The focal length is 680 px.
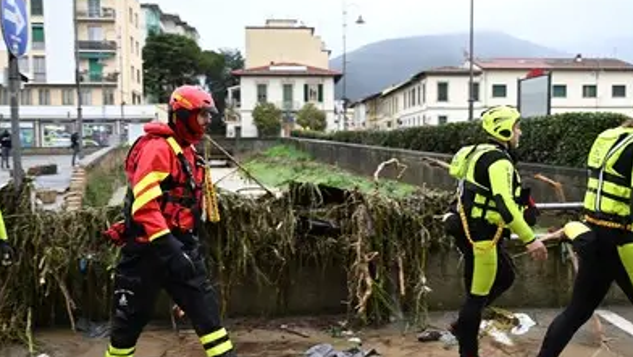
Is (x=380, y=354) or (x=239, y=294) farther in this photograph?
(x=239, y=294)

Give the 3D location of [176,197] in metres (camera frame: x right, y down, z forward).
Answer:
(-0.90, 0.12, 4.46)

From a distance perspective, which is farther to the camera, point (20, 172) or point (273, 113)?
point (273, 113)

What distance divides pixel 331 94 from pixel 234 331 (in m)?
71.4

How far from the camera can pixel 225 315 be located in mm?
6219

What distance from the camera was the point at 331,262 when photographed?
6243 mm

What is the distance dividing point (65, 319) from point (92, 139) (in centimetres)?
5858

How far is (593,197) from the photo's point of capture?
4.08m

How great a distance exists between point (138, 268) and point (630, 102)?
6371 cm

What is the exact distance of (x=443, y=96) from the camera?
6490cm

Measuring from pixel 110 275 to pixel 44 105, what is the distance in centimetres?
6320

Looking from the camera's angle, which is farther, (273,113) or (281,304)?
(273,113)

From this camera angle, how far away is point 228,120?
2905 inches

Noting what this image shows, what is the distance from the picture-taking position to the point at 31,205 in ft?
20.2

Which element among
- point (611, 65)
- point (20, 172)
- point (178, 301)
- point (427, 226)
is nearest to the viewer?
point (178, 301)

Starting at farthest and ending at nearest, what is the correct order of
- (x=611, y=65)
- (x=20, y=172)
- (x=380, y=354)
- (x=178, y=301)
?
1. (x=611, y=65)
2. (x=20, y=172)
3. (x=380, y=354)
4. (x=178, y=301)

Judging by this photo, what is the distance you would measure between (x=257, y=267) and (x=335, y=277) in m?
0.72

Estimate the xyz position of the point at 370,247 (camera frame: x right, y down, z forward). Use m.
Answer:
(0.49, 0.62, 6.07)

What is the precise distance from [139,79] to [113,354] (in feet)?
238

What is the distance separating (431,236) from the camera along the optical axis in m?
6.23

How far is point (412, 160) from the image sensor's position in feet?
63.7

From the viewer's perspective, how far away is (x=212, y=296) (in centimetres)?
450

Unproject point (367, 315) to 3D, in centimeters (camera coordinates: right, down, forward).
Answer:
(45, 122, 603)
